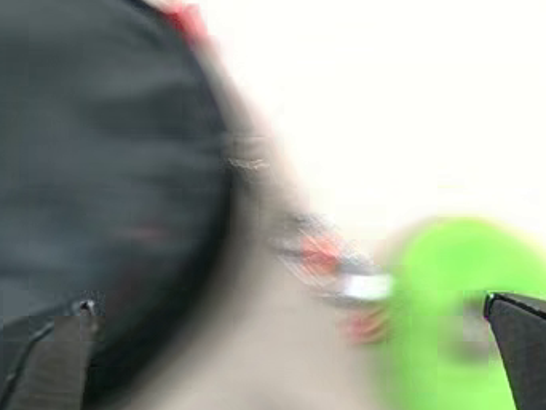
Prompt: How far off is the surface at 59,378 from whoever took this picture? Use centimeters. Leave out the unit.
Response: 8

Prompt: The surface at 43,351 and the surface at 190,128: how much farther off is the second one? Use centimeters. Leave out the unit.
Response: 11

Prompt: Check: the surface at 352,361 nearer than 8 centimetres to camera? (yes/no)
Response: no

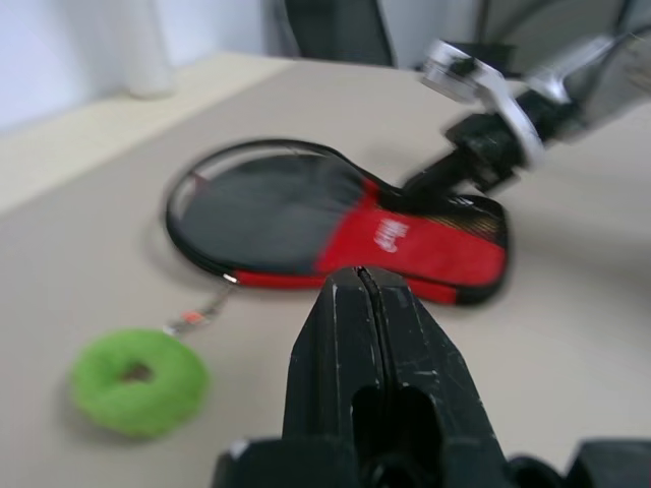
Prompt: How far off is the green ball at 137,380 from whoever took this picture? Use centimeters. Leave out the unit.
Response: 21

Prompt: Check: the surface at 402,187 nearer than 25 centimetres to camera? (yes/no)
Response: no

